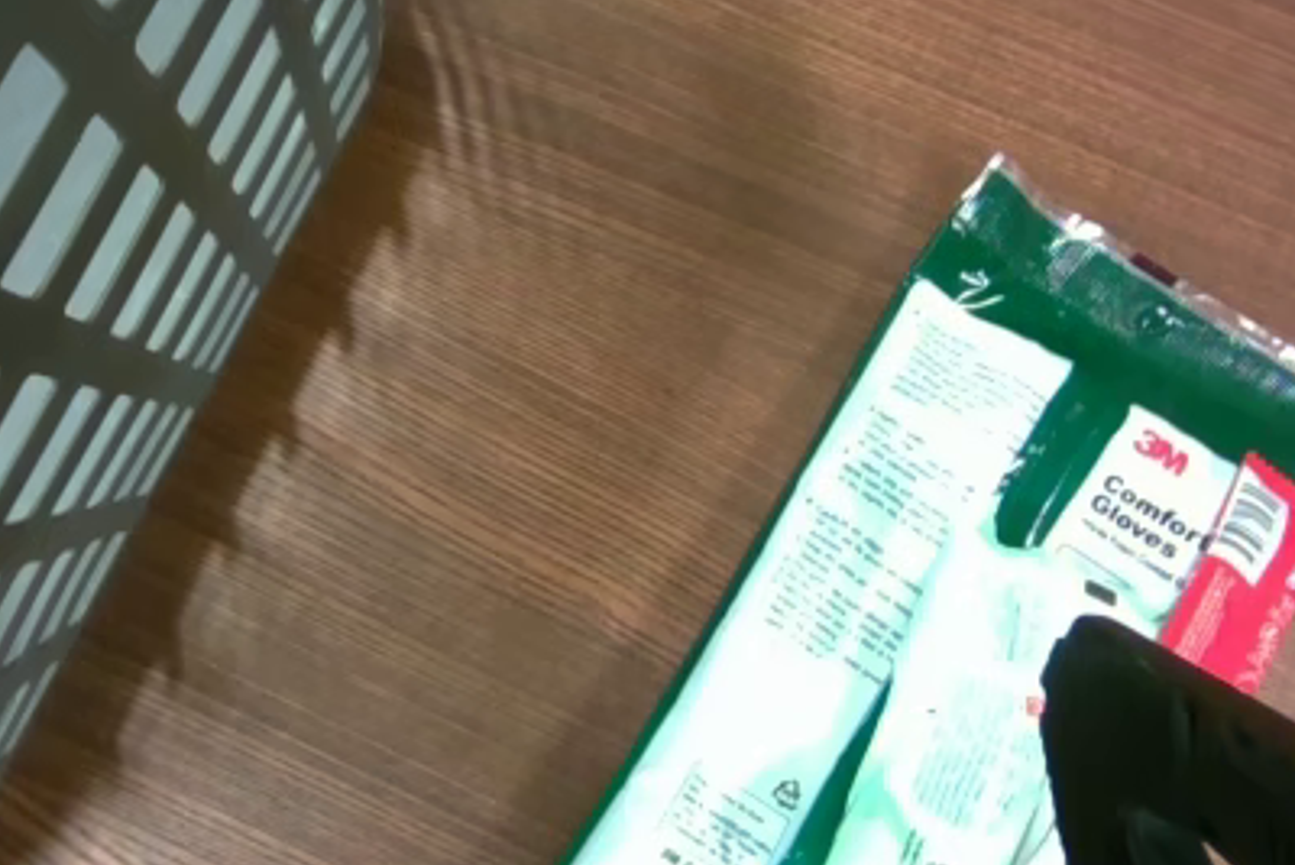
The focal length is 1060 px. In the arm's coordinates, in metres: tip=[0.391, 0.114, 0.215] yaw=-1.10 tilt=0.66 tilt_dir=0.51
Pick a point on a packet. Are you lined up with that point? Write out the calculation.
Packet: pixel (1047, 354)
Where the gripper would land, going straight down: (511, 581)
Gap right in the picture ~ 0.164 m
Gap up in the picture ~ 0.070 m
Picture right, in the arm's axes = (cos(yaw), sin(yaw)) = (cos(-1.10), sin(-1.10)) = (0.454, -0.891)
Picture up, in the arm's axes = (-sin(yaw), cos(yaw)) = (0.891, 0.454)
Move = gap right * picture right + gap up * picture up = 0.164 * (0.454, -0.891) + 0.070 * (0.891, 0.454) = (0.137, -0.114) m
Target = tip + move = (0.391, 0.114) + (0.137, -0.114) = (0.528, 0.000) m
Distance to move = sqrt(0.137**2 + (-0.114)**2) = 0.178 m
Lined up (within 0.02 m)? 0.178 >= 0.02, so no
